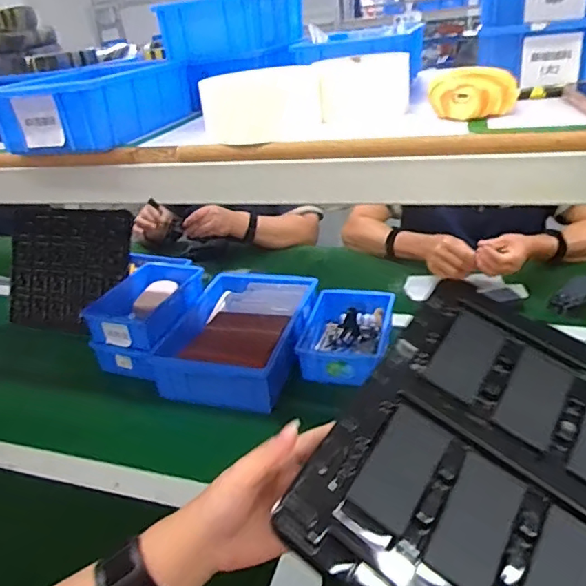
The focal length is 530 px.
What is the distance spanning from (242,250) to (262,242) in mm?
56

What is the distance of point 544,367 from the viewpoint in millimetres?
457

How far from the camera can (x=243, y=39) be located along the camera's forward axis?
1.943ft

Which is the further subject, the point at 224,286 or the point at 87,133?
the point at 224,286

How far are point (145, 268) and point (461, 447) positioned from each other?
2.460 ft

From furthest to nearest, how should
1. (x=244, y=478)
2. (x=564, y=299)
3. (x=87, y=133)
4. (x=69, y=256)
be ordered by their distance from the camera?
(x=69, y=256), (x=564, y=299), (x=87, y=133), (x=244, y=478)

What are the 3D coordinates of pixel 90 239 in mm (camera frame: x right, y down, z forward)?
(-416, -109, 1066)

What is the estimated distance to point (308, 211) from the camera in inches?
54.00

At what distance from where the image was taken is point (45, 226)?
1073mm

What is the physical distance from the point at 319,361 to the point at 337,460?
1.460ft

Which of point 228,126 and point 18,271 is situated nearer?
point 228,126

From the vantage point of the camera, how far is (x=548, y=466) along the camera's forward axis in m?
0.407

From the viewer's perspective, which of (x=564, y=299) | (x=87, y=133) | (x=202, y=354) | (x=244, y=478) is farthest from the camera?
(x=564, y=299)

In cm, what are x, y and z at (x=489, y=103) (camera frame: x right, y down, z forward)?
(15.9, -15.4, 43.0)

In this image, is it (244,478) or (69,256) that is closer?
(244,478)

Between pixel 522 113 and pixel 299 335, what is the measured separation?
49.3 centimetres

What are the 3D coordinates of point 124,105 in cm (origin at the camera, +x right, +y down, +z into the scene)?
(-16.4, -18.4, 50.2)

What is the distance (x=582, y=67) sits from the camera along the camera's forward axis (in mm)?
489

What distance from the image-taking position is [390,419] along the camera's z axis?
409 mm

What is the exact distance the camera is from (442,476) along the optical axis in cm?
38.7

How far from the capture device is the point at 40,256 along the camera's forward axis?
108.4cm

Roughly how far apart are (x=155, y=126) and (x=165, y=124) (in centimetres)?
1.8

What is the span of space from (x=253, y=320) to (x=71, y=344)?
1.207 feet
